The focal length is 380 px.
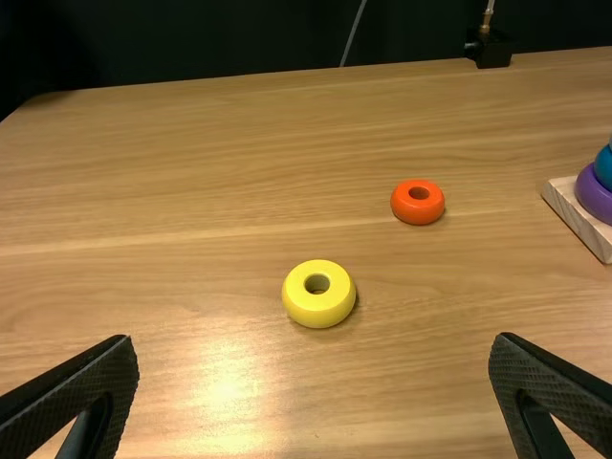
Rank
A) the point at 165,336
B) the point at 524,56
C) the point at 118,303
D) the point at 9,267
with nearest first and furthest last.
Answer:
1. the point at 165,336
2. the point at 118,303
3. the point at 9,267
4. the point at 524,56

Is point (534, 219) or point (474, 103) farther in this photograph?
point (474, 103)

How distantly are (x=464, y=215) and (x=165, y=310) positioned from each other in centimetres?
24.2

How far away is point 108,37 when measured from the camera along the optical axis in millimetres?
549

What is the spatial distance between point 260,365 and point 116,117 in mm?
421

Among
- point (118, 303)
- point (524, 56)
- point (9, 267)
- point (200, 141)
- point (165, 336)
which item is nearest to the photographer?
point (165, 336)

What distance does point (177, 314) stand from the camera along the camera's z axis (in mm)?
255

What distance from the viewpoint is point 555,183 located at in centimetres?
30.4

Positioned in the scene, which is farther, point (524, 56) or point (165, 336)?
point (524, 56)

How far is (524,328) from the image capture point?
23.0cm

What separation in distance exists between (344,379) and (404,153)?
0.247 m

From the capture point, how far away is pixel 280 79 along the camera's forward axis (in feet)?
1.796

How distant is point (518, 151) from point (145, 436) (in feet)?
1.291

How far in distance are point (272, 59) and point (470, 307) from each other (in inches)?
19.45

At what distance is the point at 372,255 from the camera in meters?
0.283

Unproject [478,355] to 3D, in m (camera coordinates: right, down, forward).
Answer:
(0.100, 0.075, 0.219)

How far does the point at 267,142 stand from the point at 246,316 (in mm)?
228

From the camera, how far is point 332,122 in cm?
44.2

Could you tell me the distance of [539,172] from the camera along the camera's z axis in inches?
13.61

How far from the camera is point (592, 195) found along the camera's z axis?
26.7 centimetres

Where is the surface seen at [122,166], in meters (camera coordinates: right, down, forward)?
(-0.200, -0.065, 0.398)

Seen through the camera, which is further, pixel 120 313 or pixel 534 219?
pixel 534 219

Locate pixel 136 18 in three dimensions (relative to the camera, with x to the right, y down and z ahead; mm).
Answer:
(-251, -304, 537)
